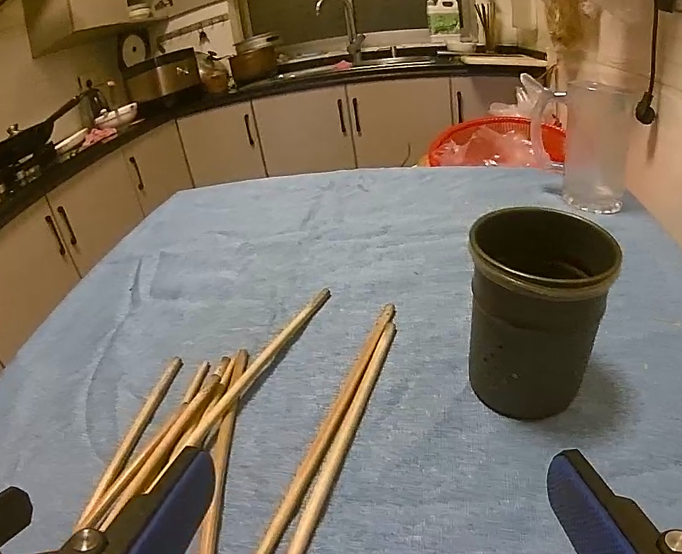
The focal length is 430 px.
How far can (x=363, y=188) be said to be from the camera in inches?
21.26

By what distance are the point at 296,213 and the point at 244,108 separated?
120.6cm

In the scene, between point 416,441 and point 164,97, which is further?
point 164,97

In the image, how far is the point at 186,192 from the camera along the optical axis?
0.662 meters

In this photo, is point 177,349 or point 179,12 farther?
point 179,12

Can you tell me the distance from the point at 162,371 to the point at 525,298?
0.263 meters

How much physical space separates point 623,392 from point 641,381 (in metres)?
0.019

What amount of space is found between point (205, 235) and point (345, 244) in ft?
0.624

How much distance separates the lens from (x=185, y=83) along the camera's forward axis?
1522 millimetres

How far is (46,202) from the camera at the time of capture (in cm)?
98.1

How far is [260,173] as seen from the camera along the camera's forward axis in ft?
5.452

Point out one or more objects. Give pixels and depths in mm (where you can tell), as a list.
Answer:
- clear glass jug (596, 146)
- red basket (496, 143): 694 mm

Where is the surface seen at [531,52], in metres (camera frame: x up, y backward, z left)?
(0.903, -1.372, -0.708)

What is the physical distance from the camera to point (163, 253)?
48.1 centimetres

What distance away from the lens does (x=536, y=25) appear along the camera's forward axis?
119.8 centimetres

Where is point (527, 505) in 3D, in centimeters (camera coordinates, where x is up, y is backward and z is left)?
(-11.1, -17.2, -9.1)

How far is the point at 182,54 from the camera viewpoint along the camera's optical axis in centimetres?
147.2

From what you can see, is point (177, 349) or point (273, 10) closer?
point (177, 349)
